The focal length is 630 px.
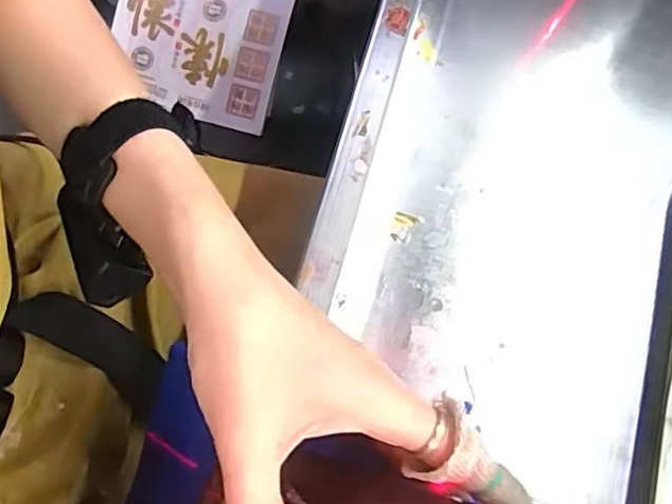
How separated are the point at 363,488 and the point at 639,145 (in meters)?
0.290

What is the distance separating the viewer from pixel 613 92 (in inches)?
16.83

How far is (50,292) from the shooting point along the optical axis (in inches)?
14.09

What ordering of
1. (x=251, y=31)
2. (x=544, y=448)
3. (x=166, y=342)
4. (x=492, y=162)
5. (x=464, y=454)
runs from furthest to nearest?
(x=251, y=31)
(x=166, y=342)
(x=492, y=162)
(x=544, y=448)
(x=464, y=454)

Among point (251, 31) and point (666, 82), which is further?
point (251, 31)

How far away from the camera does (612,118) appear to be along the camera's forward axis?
1.394ft

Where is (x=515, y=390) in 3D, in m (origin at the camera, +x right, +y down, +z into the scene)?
(0.097, 0.076, 0.373)

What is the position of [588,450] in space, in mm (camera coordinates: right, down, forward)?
(133, 105, 368)

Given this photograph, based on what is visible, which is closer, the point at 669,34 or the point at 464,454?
the point at 464,454

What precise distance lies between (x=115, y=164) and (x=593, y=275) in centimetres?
28.6

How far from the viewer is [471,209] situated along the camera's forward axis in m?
0.398

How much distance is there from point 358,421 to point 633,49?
0.328m

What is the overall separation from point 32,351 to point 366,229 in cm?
21.5

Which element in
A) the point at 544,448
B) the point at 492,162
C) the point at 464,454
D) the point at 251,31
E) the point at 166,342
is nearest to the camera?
the point at 464,454

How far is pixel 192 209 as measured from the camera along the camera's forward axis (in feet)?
0.811

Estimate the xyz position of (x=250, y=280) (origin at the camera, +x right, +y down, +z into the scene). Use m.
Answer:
(-0.033, 0.011, 0.238)

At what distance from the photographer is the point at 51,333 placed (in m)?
0.344

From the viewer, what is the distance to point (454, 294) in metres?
0.384

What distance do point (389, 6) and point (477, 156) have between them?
0.383 feet

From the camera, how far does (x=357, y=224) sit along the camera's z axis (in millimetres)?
383

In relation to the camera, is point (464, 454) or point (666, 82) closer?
point (464, 454)

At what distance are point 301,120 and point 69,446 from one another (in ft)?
2.888

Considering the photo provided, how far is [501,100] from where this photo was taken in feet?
1.373
